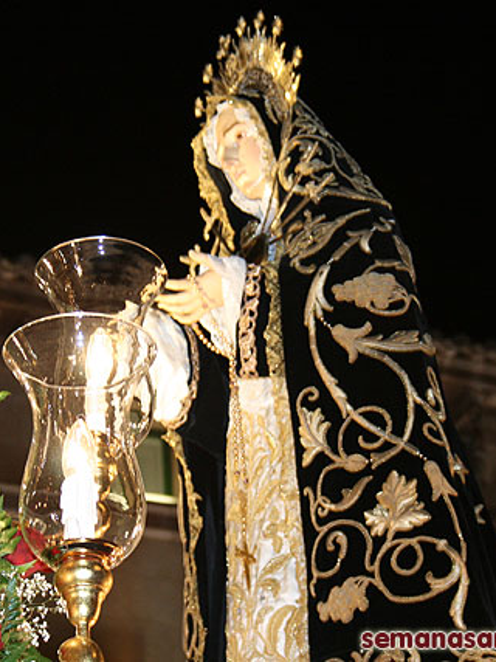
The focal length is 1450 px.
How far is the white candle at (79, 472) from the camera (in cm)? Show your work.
Edge pixels: (81, 419), (78, 540)
True span ~ 17.1 cm
Span in the image = sqrt((81 - 78)**2 + (540 - 419)**2) = 121 px
Depth = focal length * true span / span in the image = 1450 * 17.1 / 121 = 204.9 cm
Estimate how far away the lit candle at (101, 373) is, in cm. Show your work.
Edge pixels: (104, 327), (95, 431)
True span ~ 15.6 cm
Span in the image = sqrt((104 - 95)**2 + (431 - 327)**2) = 104 px
Depth = focal length * true span / span in the image = 1450 * 15.6 / 104 = 217.5 cm
